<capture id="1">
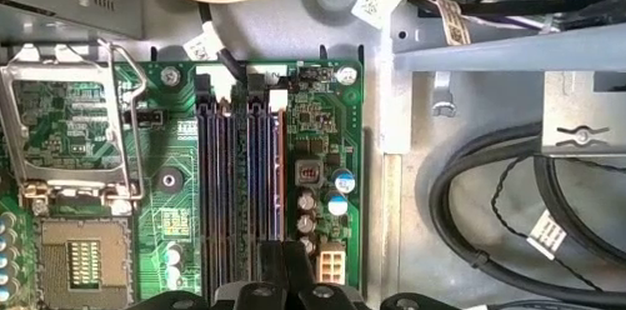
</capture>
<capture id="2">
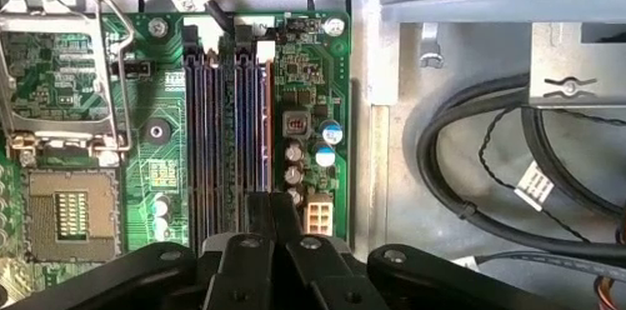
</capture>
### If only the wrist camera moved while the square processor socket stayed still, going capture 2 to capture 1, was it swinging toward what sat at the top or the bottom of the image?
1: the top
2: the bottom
1

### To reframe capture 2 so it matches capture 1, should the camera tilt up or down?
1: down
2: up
2

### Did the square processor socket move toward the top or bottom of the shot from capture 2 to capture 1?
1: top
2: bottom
2

